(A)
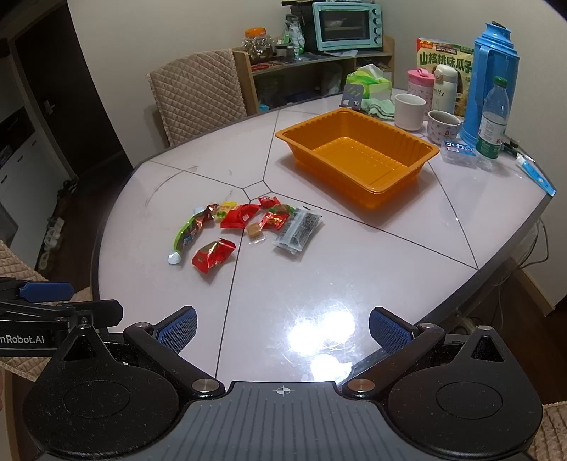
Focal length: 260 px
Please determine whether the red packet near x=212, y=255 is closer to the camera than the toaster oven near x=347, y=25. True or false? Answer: True.
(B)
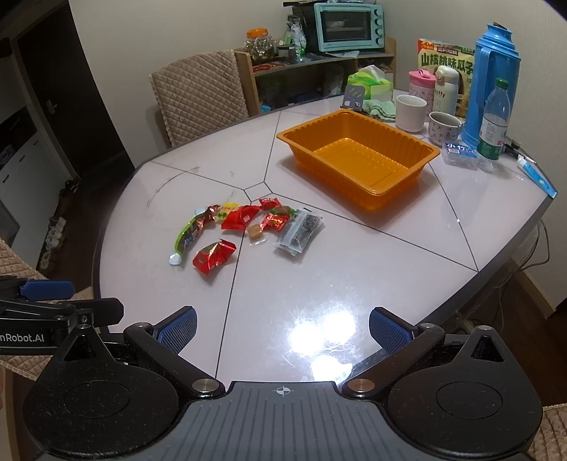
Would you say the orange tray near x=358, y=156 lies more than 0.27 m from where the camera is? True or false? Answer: True.
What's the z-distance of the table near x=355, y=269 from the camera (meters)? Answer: Around 0.374 m.
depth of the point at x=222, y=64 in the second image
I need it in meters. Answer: Around 1.061 m.
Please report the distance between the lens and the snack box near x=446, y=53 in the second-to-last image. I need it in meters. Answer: Around 0.524 m.
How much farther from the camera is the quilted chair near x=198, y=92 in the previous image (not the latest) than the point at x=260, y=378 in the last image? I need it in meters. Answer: 0.815 m.
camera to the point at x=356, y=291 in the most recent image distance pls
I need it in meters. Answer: Around 0.353 m.
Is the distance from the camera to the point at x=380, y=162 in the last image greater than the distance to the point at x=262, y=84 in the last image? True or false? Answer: False.
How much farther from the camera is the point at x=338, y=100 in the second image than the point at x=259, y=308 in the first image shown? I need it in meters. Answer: 0.436 m.
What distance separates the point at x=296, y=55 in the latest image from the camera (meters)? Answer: Around 1.110 m.
